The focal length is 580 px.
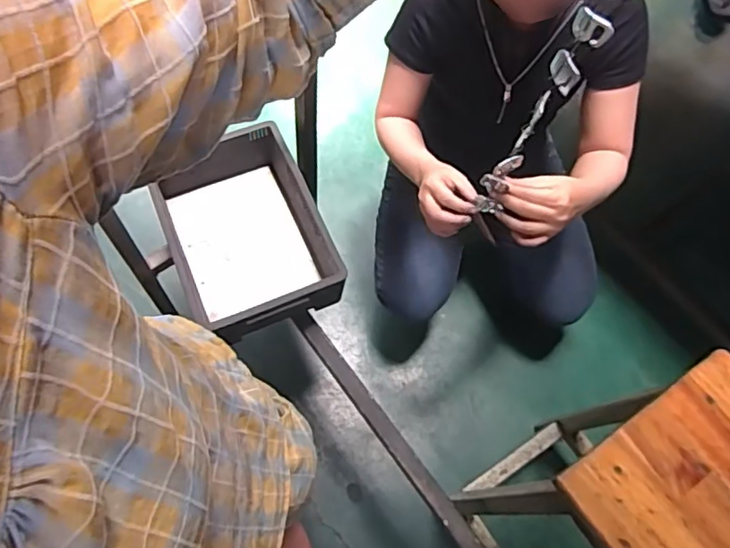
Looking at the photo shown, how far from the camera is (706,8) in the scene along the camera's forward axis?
1.839 meters

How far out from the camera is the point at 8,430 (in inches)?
7.32

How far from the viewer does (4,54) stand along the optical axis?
168mm

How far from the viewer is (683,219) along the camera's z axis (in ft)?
4.770

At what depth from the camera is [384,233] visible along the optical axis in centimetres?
116.8

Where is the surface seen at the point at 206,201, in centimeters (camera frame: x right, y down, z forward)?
(-30.3, -13.9, 107.2)

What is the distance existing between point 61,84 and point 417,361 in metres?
1.203

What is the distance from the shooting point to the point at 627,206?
144.0 cm

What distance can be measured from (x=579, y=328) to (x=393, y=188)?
22.48 inches

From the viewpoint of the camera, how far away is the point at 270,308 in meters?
0.895

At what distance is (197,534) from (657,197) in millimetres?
1466

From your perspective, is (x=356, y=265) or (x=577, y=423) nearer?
(x=577, y=423)

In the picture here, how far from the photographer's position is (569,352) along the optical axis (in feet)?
4.531

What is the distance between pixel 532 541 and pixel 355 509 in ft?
1.217

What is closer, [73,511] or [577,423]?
[73,511]

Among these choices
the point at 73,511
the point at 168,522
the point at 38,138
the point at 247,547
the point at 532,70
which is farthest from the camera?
the point at 532,70

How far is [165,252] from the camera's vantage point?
3.341ft

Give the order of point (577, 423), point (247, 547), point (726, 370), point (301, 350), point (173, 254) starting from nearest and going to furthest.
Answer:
point (247, 547) < point (726, 370) < point (173, 254) < point (577, 423) < point (301, 350)

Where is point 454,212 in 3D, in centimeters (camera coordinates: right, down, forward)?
(11.9, -8.5, 78.6)

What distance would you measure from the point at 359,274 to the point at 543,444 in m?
0.547

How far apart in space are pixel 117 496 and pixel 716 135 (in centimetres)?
180.5

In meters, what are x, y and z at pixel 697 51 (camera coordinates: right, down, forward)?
(1.039, -0.702, 1.860)

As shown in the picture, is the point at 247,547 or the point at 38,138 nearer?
the point at 38,138
